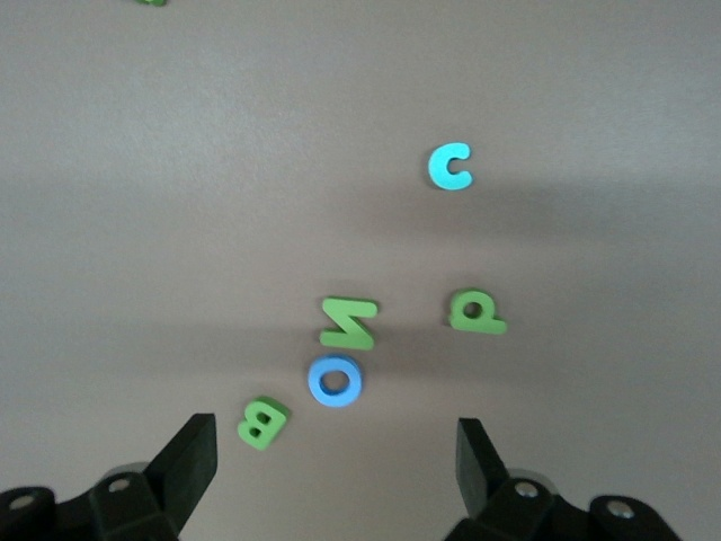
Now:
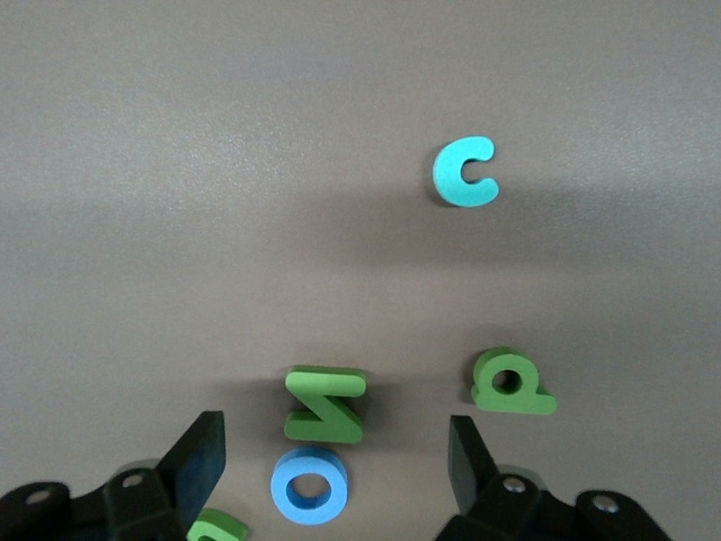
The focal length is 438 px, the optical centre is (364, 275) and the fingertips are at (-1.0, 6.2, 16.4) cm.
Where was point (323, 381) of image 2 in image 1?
[347, 305]
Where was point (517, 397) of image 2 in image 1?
[479, 321]
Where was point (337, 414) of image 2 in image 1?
[356, 328]
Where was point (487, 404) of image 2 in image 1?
[458, 324]
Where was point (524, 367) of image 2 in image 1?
[485, 301]
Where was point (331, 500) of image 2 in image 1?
[350, 389]
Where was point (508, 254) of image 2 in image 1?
[478, 223]
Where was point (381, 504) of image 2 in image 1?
[384, 394]
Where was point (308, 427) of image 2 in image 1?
[336, 337]
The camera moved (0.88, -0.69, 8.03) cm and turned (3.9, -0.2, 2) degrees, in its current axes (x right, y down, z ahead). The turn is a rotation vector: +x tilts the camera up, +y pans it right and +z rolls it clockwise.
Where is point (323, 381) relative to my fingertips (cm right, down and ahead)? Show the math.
Match in image 1: (347, 305)
Lens distortion: small
With the camera's turn undone = (347, 305) rotated by (-3.9, 0.2, -2) degrees = (350, 336)
Parallax in y = 336 − 381 = -45 px
Pixels from centre = 336 − 275 = 61 px
Depth = (focal length × move down − pixels from centre × move ahead) ÷ parallax = (438 × (-0.69) − 61 × 8.03) ÷ (-45) = (-302.22 − 489.83) ÷ (-45) = -792.05 ÷ (-45) = 17.6 cm
Right of the camera = (x − centre x) × depth ÷ focal length = (323 − 364) × 17.6 ÷ 438 = -1.6 cm
Down from the camera = (y − centre y) × depth ÷ focal length = (381 − 275) × 17.6 ÷ 438 = 4.3 cm
From the fingertips = (right, down, depth) − fingertips = (-1.6, 4.3, 17.6) − (-1.0, 6.2, 16.4) = (-0.6, -1.9, 1.2) cm
If I closed now, would that point be between the fingertips? no
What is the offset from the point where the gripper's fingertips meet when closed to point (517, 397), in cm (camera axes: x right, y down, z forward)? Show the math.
Match in image 1: (479, 321)
Lens distortion: small
With the camera's turn undone = (479, 321) rotated by (-3.9, 0.2, -2) degrees = (484, 347)
Parallax in y = 347 − 397 = -50 px
Pixels from centre = 347 − 275 = 72 px
Depth = (focal length × move down − pixels from centre × move ahead) ÷ parallax = (438 × (-0.69) − 72 × 8.03) ÷ (-50) = (-302.22 − 578.16) ÷ (-50) = -880.38 ÷ (-50) = 17.6 cm
Right of the camera = (x − centre x) × depth ÷ focal length = (517 − 364) × 17.6 ÷ 438 = 6.1 cm
Down from the camera = (y − centre y) × depth ÷ focal length = (397 − 275) × 17.6 ÷ 438 = 4.9 cm
From the fingertips = (right, down, depth) − fingertips = (6.1, 4.9, 17.6) − (-1.0, 6.2, 16.4) = (7.1, -1.3, 1.2) cm
If I closed now, would that point be between the fingertips? no
